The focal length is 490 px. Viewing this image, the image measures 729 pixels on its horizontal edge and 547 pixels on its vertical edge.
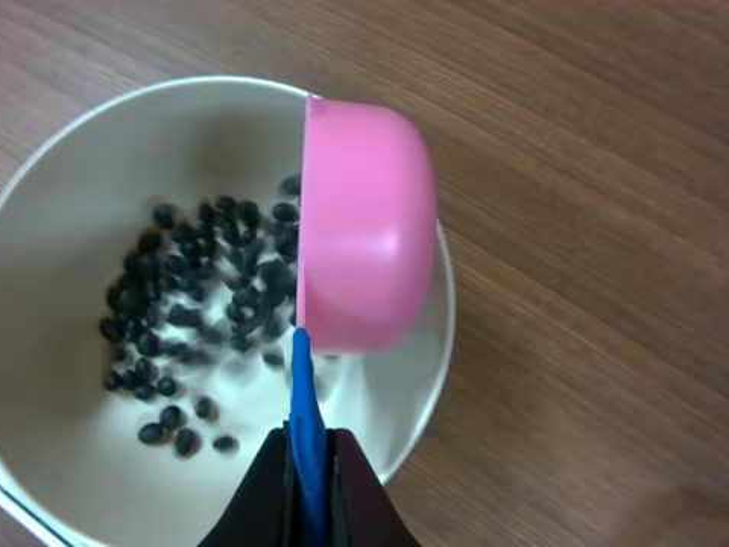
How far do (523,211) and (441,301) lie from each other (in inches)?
5.46

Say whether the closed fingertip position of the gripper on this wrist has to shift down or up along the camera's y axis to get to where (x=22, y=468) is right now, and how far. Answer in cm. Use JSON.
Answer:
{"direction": "down", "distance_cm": 2.8}

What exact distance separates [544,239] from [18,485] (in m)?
0.262

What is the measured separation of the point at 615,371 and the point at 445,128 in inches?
6.34

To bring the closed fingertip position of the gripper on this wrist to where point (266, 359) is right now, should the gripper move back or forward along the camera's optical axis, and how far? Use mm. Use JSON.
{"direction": "forward", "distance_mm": 126}

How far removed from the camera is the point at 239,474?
20.0cm

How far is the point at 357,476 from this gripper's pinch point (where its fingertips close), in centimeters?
2.4

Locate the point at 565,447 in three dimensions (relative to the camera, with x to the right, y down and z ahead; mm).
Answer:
(99, 86, 255)

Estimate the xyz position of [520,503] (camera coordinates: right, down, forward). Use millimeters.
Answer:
(75, 112, 247)

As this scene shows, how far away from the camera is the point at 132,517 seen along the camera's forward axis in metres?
0.158

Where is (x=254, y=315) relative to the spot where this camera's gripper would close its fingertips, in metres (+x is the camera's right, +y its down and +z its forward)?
(-0.040, -0.016, 0.127)

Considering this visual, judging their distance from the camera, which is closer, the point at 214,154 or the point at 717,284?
the point at 214,154

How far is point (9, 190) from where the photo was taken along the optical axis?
0.535 ft

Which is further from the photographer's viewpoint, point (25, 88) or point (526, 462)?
point (25, 88)

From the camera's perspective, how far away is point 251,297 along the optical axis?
0.221 metres

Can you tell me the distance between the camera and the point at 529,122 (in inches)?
11.83

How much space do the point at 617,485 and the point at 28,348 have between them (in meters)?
0.272

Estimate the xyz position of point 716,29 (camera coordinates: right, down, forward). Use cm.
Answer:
(21.3, -14.9, 32.2)

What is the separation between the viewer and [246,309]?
223 millimetres

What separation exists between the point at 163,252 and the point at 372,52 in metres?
0.184

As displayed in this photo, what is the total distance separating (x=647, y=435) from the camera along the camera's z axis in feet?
0.849

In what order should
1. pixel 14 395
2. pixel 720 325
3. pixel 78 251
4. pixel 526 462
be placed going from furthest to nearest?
pixel 720 325, pixel 526 462, pixel 78 251, pixel 14 395

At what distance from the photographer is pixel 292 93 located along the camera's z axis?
18.0cm

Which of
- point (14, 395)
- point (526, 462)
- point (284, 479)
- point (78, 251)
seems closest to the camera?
point (284, 479)

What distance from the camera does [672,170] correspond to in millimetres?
297

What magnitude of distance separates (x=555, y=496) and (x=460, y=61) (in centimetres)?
24.8
